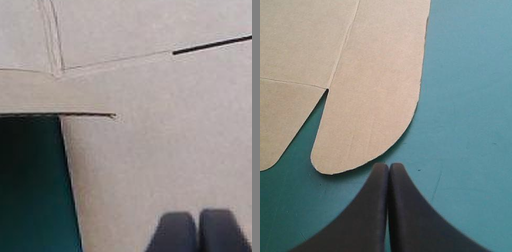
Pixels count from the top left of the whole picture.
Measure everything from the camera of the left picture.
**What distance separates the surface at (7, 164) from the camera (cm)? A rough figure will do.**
28 cm.

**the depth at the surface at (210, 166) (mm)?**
276 mm.

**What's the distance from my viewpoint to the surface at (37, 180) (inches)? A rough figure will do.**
11 in.

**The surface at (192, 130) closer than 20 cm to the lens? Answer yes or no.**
No.

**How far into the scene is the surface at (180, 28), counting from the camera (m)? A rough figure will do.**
0.32 m.

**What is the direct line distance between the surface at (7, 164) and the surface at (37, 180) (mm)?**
15 mm.

